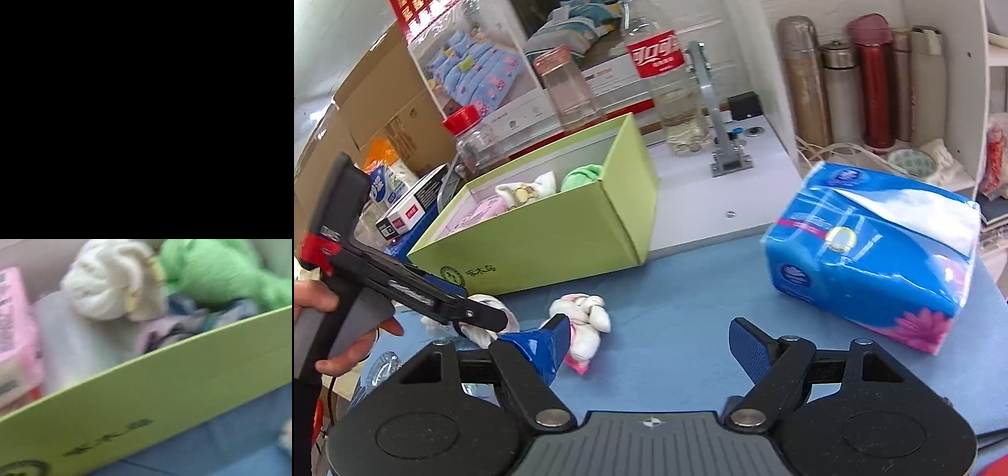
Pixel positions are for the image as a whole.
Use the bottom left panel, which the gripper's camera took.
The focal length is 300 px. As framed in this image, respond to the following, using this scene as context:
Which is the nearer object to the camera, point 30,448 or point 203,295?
point 30,448

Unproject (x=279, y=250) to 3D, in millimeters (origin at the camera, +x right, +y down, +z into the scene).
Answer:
(97, -85, 203)

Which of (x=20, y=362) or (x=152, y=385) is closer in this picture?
(x=152, y=385)

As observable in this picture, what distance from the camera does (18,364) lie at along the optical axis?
14.4cm

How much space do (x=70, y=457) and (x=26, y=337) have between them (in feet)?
0.22

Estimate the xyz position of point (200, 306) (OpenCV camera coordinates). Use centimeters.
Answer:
(3.4, -3.3, 19.0)

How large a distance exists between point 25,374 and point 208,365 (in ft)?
0.30

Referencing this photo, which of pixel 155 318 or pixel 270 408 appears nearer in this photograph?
pixel 155 318

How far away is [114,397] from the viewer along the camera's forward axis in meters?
0.11

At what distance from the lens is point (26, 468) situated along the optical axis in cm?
12.7

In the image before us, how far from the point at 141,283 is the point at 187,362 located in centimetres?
5.3

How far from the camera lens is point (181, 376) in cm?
12.0

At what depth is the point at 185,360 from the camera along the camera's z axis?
0.11 metres

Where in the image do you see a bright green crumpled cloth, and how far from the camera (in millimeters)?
(218, 264), 174 millimeters

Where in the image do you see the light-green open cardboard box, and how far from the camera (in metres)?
(149,386), 0.115 metres

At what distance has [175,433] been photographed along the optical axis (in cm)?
17.3

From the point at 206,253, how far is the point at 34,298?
0.13 metres

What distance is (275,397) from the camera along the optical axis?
0.19m

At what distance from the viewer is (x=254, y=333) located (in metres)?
0.11
